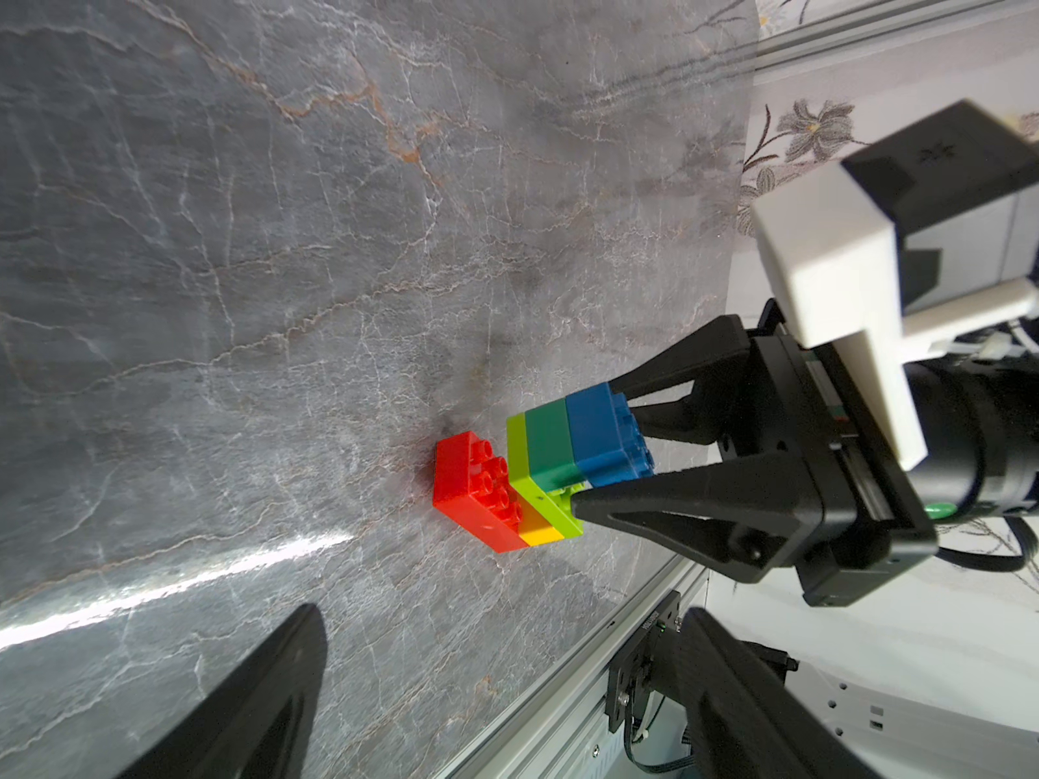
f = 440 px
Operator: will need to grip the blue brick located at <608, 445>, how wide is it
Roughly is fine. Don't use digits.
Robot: one inch
